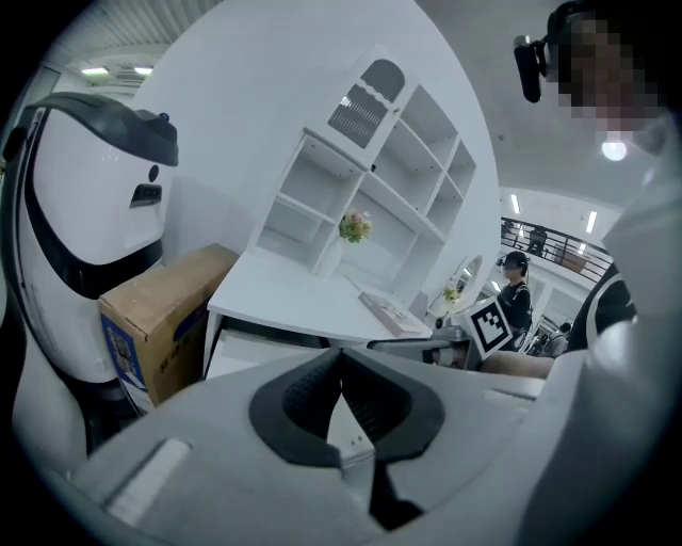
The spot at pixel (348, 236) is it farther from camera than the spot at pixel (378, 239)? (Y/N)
N
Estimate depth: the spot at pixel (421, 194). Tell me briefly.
Roughly 0.85 meters from the viewpoint.
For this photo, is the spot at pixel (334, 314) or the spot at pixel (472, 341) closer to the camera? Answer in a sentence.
The nearer one is the spot at pixel (472, 341).
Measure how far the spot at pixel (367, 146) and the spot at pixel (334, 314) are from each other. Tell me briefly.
roughly 0.67 meters
